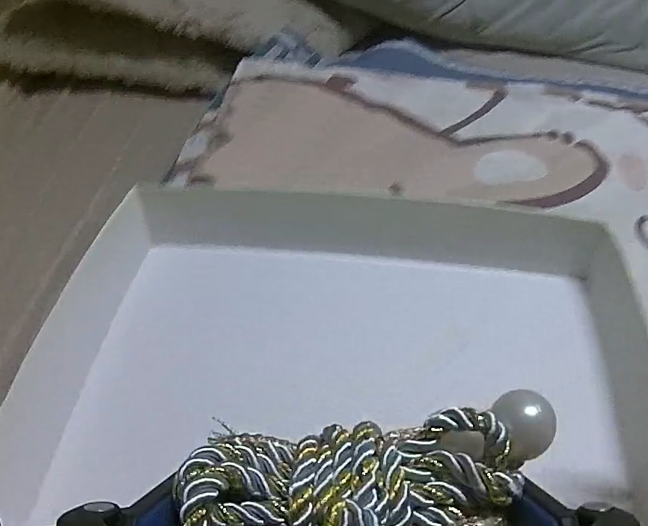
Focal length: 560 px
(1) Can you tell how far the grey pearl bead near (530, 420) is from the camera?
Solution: about 5 inches
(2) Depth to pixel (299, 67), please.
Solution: about 21 inches
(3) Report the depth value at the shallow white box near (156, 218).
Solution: about 15 inches
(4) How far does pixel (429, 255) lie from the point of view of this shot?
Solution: about 14 inches
